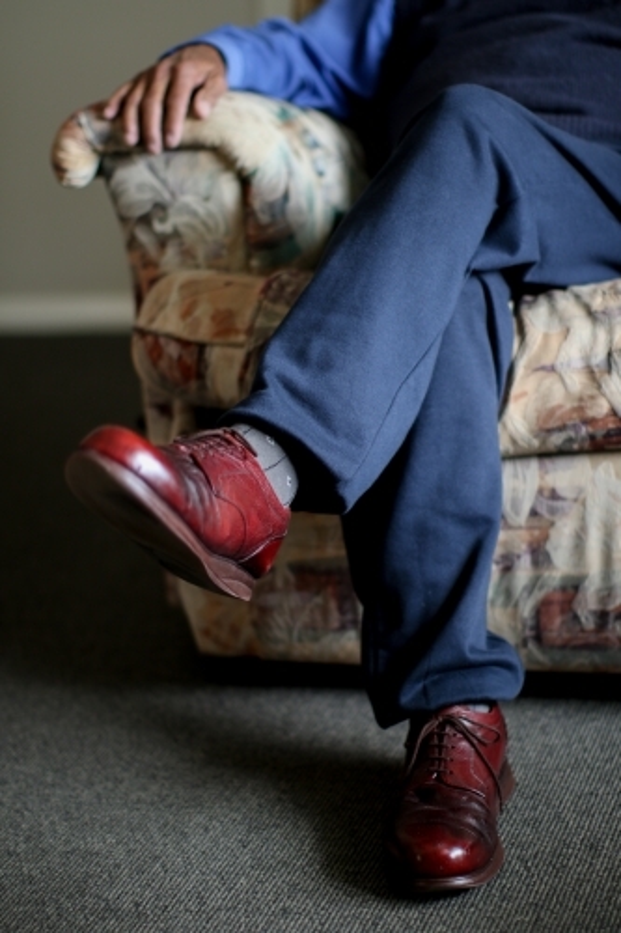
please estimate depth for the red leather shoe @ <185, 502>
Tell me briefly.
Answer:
Estimated at 1.53 m.
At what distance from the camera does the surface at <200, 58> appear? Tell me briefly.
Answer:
Around 2.28 m.
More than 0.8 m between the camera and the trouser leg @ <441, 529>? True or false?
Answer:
true
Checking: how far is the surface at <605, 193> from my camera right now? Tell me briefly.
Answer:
It's roughly 1.99 m from the lens.
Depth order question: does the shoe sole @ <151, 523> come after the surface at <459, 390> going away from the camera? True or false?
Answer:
false
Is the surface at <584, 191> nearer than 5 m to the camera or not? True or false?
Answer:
true
